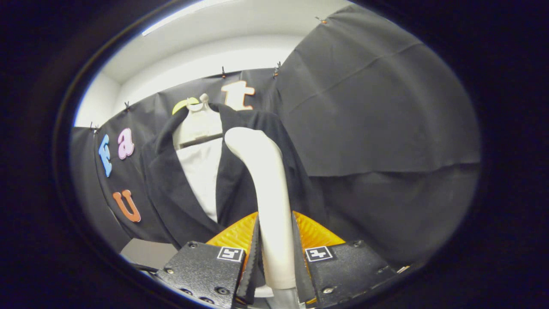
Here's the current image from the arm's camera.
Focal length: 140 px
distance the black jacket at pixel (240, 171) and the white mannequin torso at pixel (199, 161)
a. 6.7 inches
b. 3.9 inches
b

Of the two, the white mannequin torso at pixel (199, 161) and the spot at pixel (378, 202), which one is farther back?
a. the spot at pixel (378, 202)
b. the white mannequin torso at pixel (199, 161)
a

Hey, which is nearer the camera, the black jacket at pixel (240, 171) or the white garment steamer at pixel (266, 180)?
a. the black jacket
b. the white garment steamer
b

